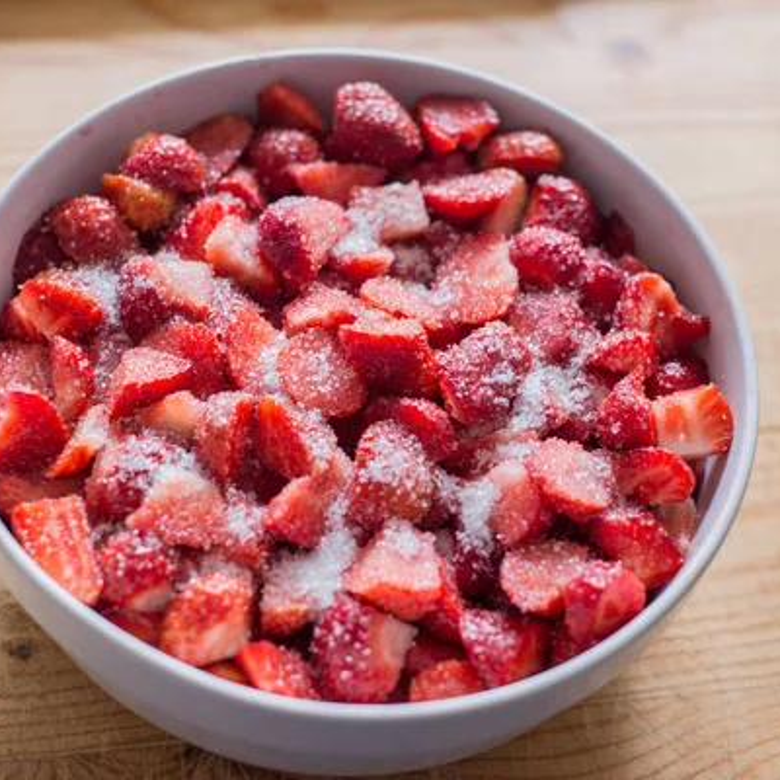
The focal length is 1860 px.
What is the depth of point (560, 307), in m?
0.603
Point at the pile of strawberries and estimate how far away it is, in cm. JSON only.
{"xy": [350, 398], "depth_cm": 57.3}
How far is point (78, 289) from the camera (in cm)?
58.8
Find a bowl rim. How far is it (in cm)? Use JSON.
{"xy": [334, 708], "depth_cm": 49.9}
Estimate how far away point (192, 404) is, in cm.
56.2
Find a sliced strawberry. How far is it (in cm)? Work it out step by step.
Position in the image: (359, 652)
Opposite edges: (355, 702), (361, 603)
Size in the image = √((361 − 355)² + (702 − 603)²) = 99 px
True size ≈ 2.8 cm
Depth = focal length × true size ÷ size in the image = 1860 × 2.8 ÷ 99 = 52.6 cm
